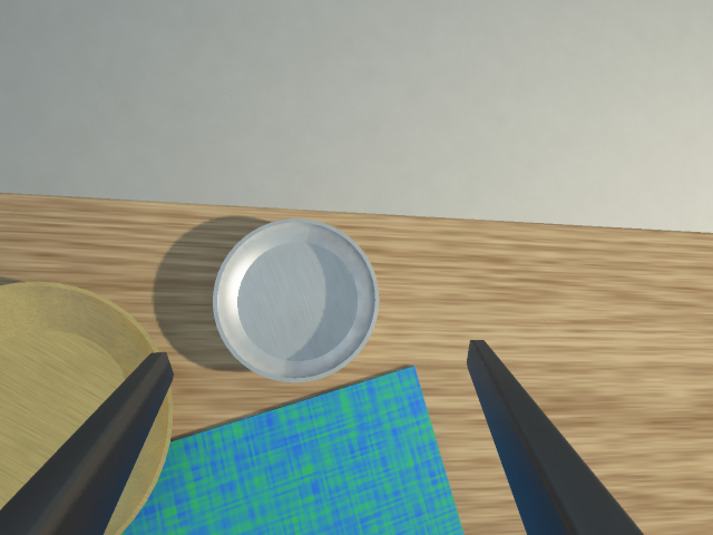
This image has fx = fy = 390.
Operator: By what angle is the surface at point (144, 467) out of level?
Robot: About 31 degrees
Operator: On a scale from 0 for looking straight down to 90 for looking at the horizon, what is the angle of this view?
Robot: About 13 degrees
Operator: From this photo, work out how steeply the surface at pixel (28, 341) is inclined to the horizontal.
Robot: About 0 degrees
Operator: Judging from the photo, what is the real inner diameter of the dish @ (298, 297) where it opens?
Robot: About 10 cm
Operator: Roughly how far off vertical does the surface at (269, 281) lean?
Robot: About 90 degrees
